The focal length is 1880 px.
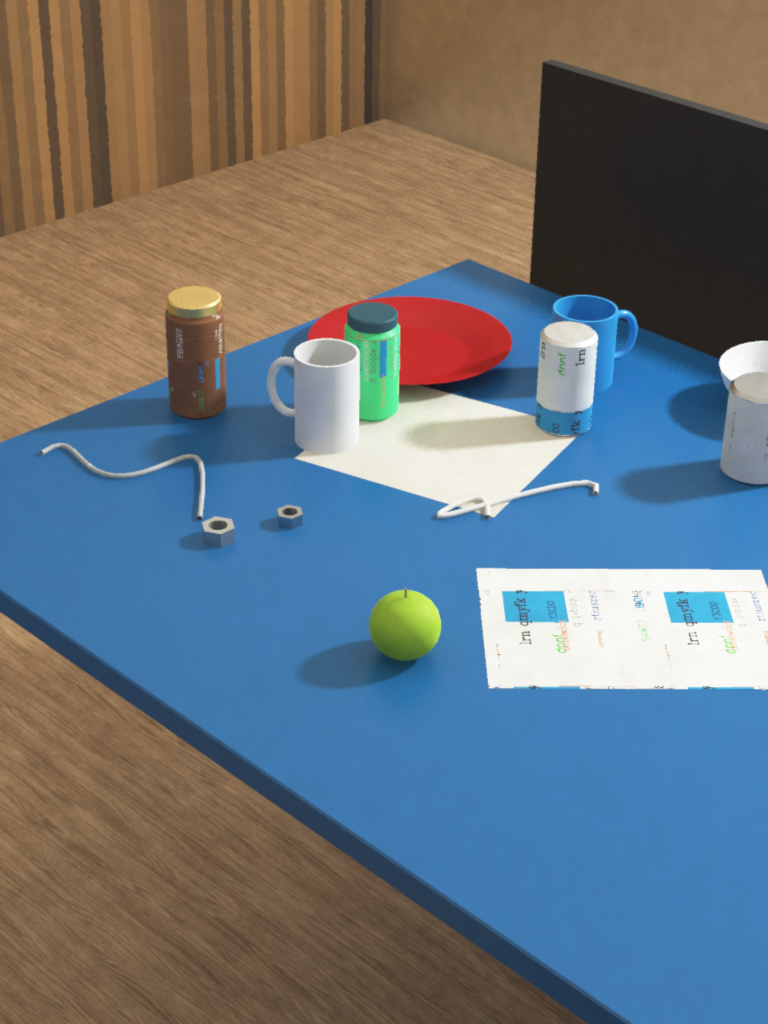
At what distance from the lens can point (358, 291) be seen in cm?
467.6

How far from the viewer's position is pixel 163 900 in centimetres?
278.1

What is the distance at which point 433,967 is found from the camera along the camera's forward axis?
8.761 ft

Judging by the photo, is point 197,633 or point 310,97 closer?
point 197,633

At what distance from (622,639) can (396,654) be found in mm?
231

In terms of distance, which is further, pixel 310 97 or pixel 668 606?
pixel 310 97

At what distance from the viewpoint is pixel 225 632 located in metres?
1.849

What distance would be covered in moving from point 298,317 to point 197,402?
7.720 ft

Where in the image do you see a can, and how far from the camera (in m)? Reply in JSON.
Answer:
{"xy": [566, 379], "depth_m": 2.163}

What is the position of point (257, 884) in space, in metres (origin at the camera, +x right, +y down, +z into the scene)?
(-0.189, 0.557, 2.814)

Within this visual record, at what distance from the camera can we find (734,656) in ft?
5.991

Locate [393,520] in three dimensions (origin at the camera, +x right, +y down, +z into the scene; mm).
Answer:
(10, 9, 2038)

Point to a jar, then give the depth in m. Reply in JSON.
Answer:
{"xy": [196, 352], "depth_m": 2.178}

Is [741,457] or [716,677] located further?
[741,457]

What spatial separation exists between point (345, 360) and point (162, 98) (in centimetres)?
317.6

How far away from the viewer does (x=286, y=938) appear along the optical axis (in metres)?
2.716

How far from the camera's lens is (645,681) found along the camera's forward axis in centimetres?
178.8

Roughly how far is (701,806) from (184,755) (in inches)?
61.91

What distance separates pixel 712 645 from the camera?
1.842m
